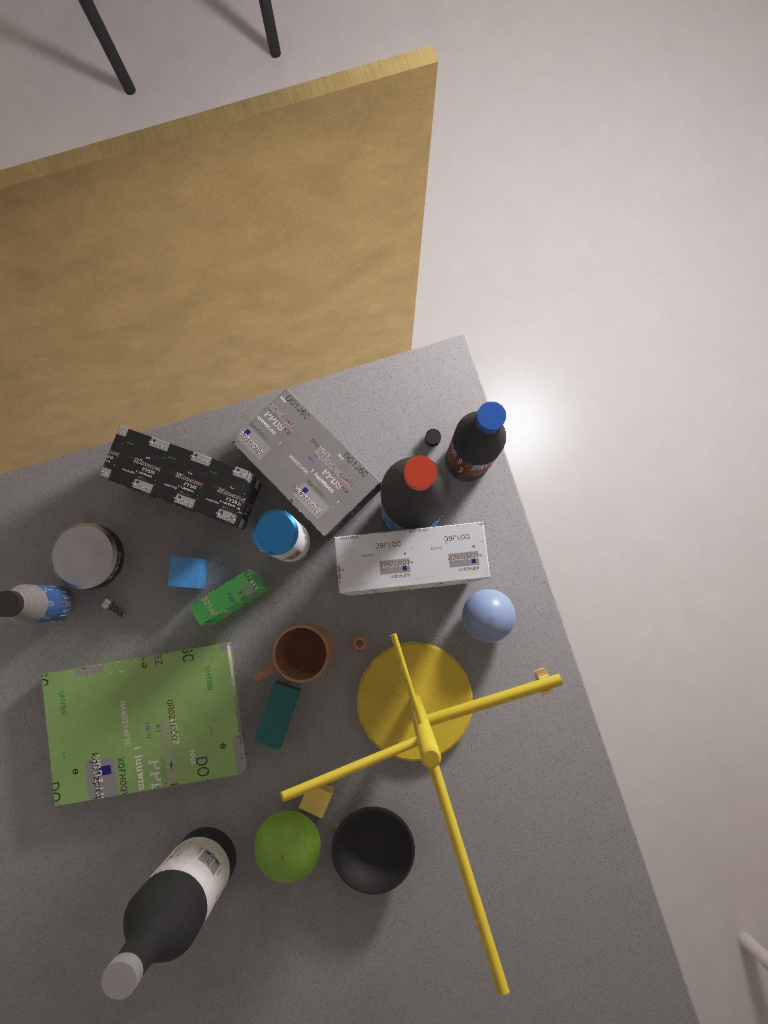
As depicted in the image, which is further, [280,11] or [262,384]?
[280,11]

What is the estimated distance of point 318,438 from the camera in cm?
92.2

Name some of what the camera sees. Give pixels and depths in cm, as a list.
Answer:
- box (228, 597): 88.6 cm

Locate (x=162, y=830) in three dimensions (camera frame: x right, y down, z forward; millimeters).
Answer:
(-279, 402, 922)

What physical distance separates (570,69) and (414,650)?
1.648m

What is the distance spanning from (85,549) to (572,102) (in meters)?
1.650

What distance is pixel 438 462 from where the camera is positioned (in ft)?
3.217

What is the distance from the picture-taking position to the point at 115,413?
4.831 feet

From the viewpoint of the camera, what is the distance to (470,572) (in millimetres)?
759

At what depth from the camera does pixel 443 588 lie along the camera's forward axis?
959 millimetres

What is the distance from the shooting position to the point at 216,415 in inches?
38.98

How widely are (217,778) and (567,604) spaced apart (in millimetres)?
992

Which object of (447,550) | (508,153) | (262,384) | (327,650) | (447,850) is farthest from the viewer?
(508,153)

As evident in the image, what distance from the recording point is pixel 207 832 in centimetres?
90.1

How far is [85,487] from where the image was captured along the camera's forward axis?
978 millimetres

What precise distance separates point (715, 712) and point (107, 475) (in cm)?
141.6

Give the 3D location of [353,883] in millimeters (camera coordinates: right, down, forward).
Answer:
(-37, 450, 886)

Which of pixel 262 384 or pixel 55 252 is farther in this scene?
pixel 262 384
